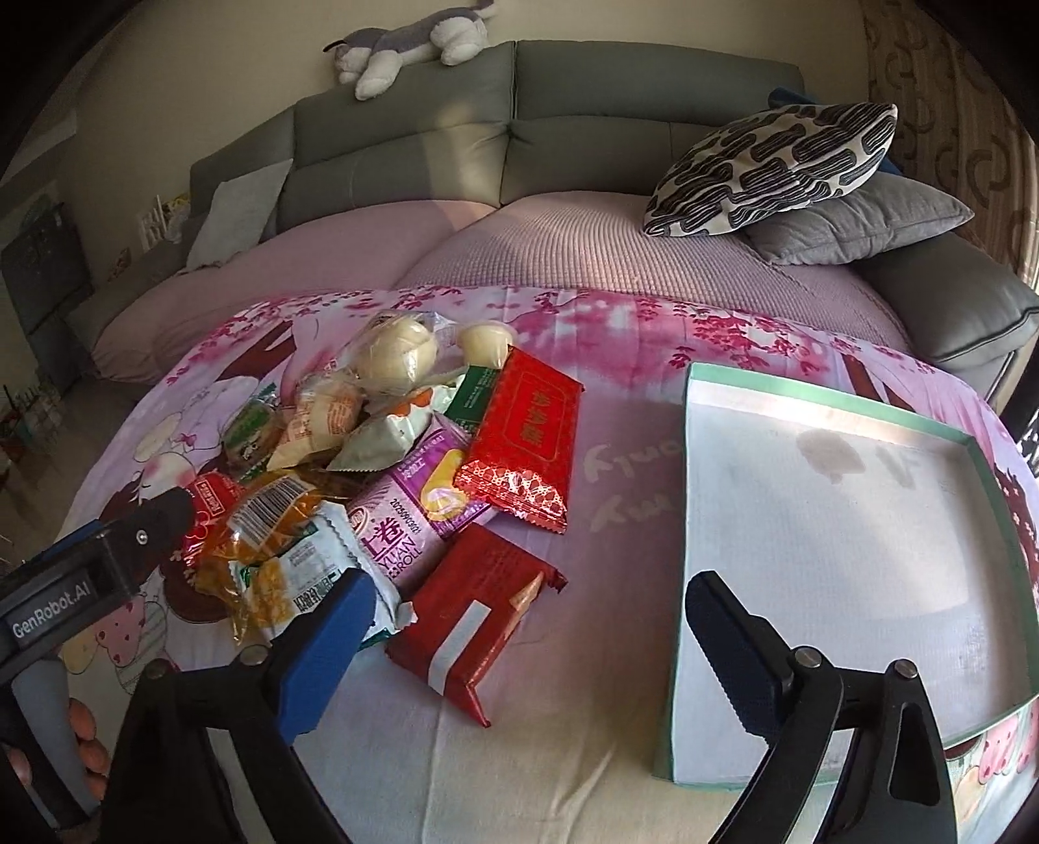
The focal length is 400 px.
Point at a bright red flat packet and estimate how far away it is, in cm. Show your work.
Location: (526, 435)
Endpoints: (483, 418), (573, 458)
Span in the image = √((573 − 483)² + (458 − 418)²) = 98 px
Physical span ≈ 5.3 cm
Depth = focal length × physical span ÷ span in the image = 400 × 5.3 ÷ 98 = 21.6 cm
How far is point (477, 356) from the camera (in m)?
0.276
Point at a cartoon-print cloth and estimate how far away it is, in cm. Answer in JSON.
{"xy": [623, 507], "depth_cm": 20.4}
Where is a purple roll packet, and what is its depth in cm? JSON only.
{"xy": [415, 512], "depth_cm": 17.3}
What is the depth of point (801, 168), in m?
0.298
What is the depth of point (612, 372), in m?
0.281
